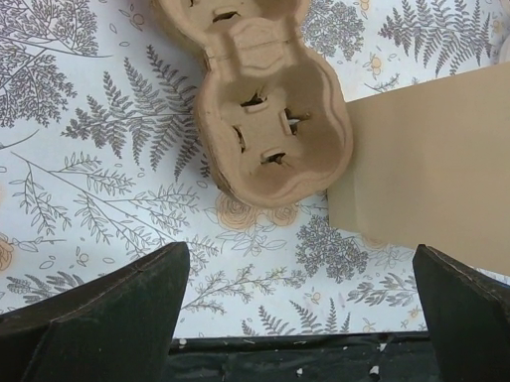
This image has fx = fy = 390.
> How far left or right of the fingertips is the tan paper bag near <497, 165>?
10.1cm to the right
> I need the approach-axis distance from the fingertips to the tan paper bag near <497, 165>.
6.6cm
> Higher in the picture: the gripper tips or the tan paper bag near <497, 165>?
the tan paper bag near <497, 165>
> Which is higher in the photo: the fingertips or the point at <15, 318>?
the fingertips
